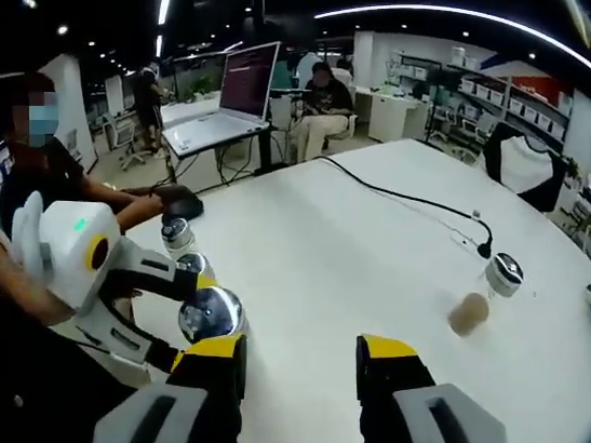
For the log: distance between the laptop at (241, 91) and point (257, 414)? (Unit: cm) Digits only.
78.4
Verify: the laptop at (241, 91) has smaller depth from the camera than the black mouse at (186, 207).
No
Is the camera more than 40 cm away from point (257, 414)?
No
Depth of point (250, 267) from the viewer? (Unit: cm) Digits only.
35.1
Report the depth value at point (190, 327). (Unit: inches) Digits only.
5.7
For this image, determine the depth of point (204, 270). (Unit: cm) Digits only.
23.5
